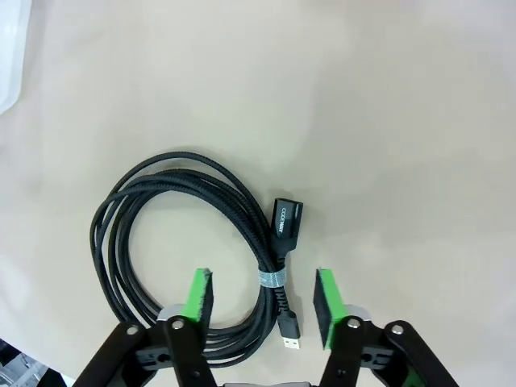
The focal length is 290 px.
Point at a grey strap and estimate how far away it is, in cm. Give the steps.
Position in the image: (269, 280)
Endpoints: (260, 280), (285, 276)
Apparent size = √((285 − 260)² + (280 − 276)²) = 25 px
Physical size ≈ 1.7 cm
Distance = focal length × physical size ÷ apparent size = 290 × 1.7 ÷ 25 = 19.7 cm
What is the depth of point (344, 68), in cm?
15.6
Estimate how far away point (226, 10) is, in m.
0.160
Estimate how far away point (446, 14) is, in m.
0.130
